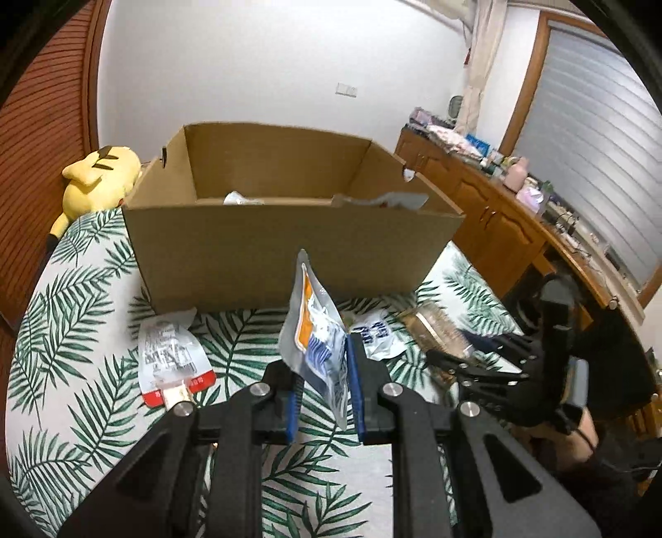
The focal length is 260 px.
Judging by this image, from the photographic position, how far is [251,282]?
21.4 centimetres

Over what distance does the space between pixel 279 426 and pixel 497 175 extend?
193.6 cm

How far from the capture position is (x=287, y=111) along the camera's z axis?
162.0cm

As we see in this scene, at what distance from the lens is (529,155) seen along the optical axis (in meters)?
1.267

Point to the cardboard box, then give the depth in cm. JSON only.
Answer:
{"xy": [289, 248], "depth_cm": 19.7}

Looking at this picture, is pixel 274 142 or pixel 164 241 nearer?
pixel 164 241

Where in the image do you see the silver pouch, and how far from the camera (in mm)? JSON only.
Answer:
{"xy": [318, 343], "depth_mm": 97}

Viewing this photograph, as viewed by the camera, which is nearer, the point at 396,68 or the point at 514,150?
the point at 514,150

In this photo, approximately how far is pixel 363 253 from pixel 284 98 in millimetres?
1862

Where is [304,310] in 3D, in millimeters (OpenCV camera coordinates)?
(-9, 13, 95)

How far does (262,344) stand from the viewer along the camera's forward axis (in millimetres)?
219

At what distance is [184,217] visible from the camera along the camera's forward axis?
145 millimetres

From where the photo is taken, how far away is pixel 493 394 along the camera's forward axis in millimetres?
157

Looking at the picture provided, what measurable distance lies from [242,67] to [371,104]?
106.6cm

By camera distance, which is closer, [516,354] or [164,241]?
[164,241]

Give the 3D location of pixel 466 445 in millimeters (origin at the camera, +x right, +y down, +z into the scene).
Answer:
(39, 48, 52)

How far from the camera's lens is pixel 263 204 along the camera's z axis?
0.159 metres

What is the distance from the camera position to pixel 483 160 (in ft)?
4.738

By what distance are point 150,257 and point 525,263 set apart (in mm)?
1475
